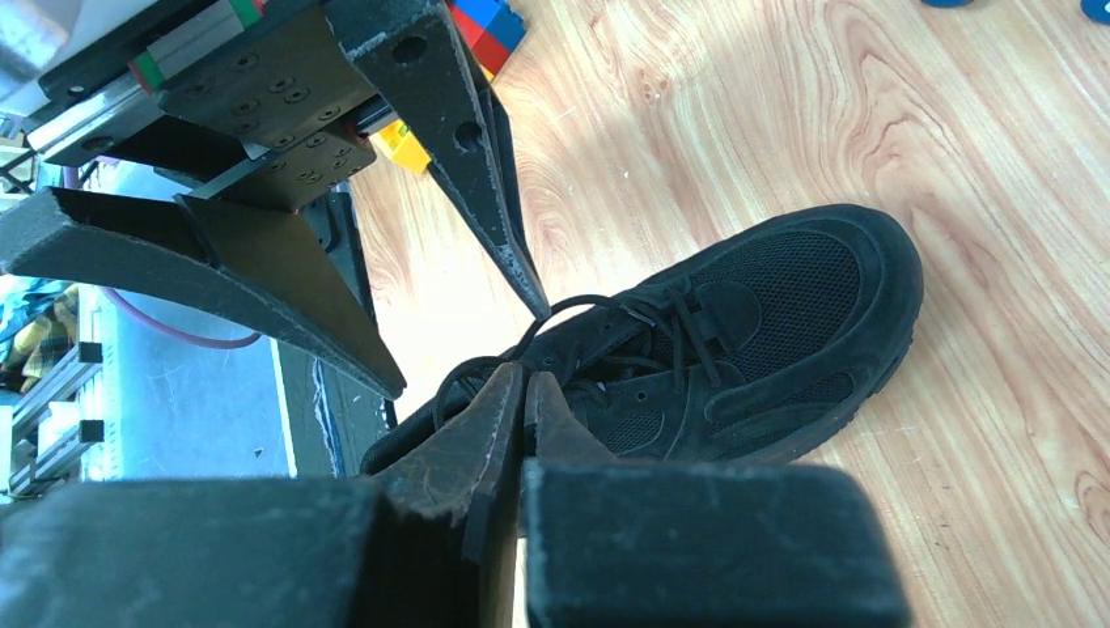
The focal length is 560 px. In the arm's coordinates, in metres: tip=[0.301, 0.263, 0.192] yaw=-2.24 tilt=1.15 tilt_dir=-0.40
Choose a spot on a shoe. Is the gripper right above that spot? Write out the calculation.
Shoe: at (723, 365)
Spot straight below the gripper: (659, 393)
Gap right in the image ~ 0.025 m
Gap up in the image ~ 0.011 m
Image right, in the arm's axes = (cos(yaw), sin(yaw)) = (cos(-2.24), sin(-2.24)) = (-0.620, -0.784)
Image up, in the arm's axes = (-sin(yaw), cos(yaw)) = (0.784, -0.620)
Move = gap right * image right + gap up * image up = 0.025 * (-0.620, -0.784) + 0.011 * (0.784, -0.620) = (-0.007, -0.026) m
Goal = tip + move = (0.301, 0.263) + (-0.007, -0.026) = (0.294, 0.237) m
Distance to move = sqrt((-0.007)**2 + (-0.026)**2) = 0.027 m
Lined up (within 0.02 m)? 0.027 >= 0.02, so no
